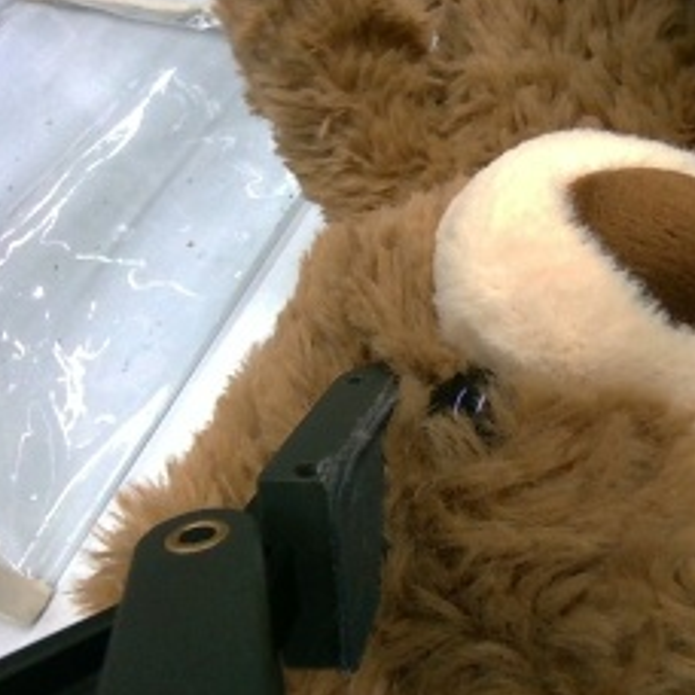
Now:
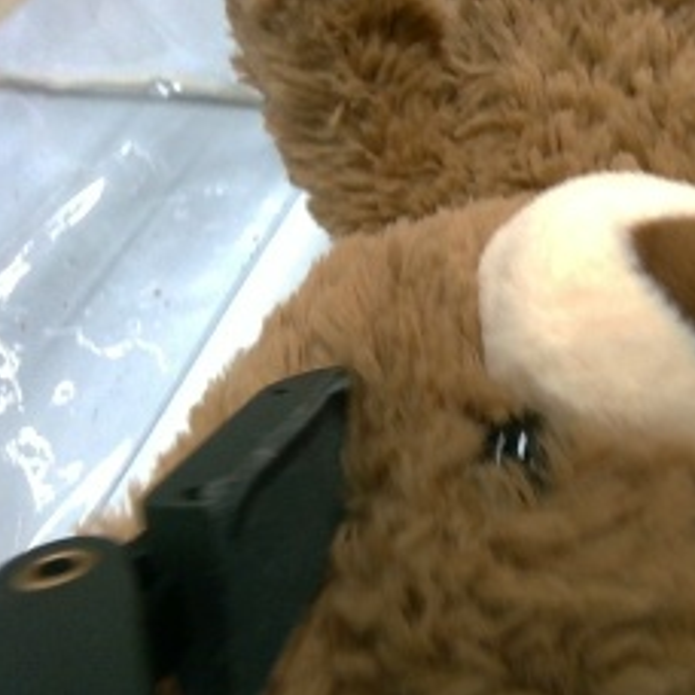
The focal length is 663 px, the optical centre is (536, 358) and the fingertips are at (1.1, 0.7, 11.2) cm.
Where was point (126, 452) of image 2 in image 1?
[158, 407]
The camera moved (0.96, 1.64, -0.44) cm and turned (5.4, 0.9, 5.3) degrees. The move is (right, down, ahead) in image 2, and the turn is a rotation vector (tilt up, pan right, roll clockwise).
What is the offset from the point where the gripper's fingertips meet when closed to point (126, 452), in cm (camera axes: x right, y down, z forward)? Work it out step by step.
In image 1: (158, 407)
Lens distortion: small
With the camera's turn undone = (158, 407) rotated by (-5.4, -0.9, -5.3) degrees = (148, 507)
Disparity in y = 507 − 452 = 55 px
Pixels from centre = 507 − 358 = 149 px
Depth = (focal length × move down − pixels from centre × move ahead) ÷ disparity = (663 × 1.64 − 149 × (-0.44)) ÷ 55 = (1087.32 − (-65.56)) ÷ 55 = 1152.88 ÷ 55 = 21.0 cm
Right of the camera ≈ -13.1 cm
Down from the camera ≈ 3.0 cm
Offset = (right, down, depth) − fingertips = (-13.1, 3.0, 21.0) − (1.1, 0.7, 11.2) = (-14.2, 2.3, 9.8) cm
If I closed now, would that point be between the fingertips? no
